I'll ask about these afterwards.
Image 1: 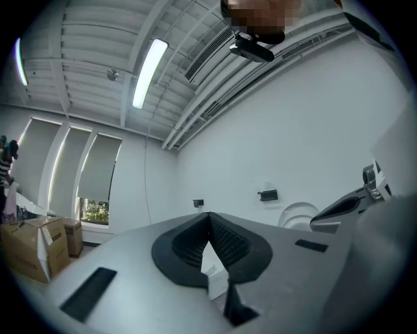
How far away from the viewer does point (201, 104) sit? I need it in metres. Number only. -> 1.61
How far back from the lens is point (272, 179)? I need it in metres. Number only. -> 0.87
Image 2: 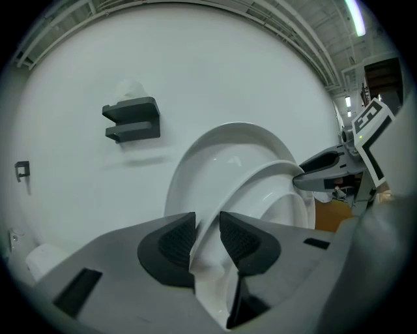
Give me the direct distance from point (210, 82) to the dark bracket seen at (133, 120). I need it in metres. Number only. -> 0.34
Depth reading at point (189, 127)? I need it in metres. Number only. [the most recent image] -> 0.33
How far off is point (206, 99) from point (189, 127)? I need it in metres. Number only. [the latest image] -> 0.14
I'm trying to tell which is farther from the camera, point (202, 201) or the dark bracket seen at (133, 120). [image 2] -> dark bracket seen at (133, 120)
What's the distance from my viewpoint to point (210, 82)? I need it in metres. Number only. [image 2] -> 0.35
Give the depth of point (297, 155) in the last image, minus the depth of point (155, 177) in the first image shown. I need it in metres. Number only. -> -1.75
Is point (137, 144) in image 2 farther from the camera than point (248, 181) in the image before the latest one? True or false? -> False
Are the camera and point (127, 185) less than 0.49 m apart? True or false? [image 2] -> True
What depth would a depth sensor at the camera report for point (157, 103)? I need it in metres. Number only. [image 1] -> 1.67
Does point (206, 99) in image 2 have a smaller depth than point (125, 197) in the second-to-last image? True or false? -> True
